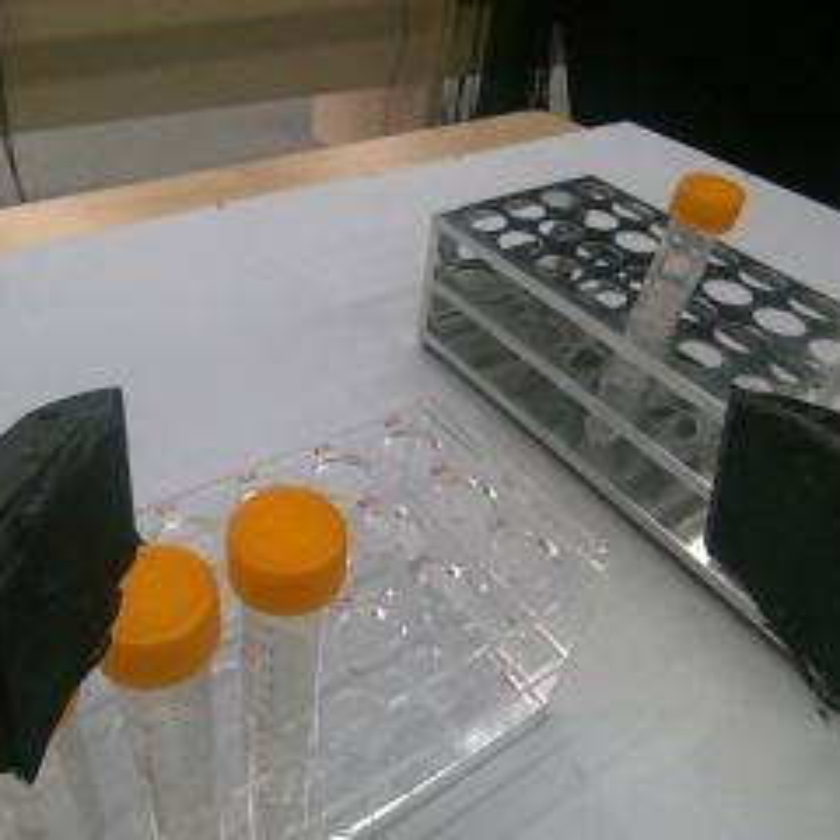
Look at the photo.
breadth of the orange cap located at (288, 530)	1.9cm
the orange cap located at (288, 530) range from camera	12.9cm
